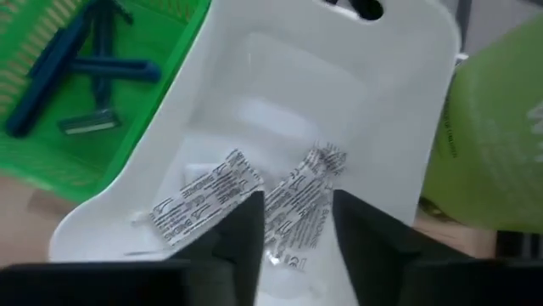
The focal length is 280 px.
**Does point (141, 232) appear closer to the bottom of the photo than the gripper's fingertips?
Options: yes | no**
yes

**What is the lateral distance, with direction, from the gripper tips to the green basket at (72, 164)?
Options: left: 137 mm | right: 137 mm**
left: 137 mm

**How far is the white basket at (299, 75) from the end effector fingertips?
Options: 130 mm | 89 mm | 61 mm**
130 mm

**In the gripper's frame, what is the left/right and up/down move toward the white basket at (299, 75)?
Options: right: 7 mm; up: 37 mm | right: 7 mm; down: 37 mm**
right: 7 mm; up: 37 mm

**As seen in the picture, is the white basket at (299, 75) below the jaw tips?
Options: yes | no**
no

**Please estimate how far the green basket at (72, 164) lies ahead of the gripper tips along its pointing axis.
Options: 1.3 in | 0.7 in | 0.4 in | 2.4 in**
2.4 in

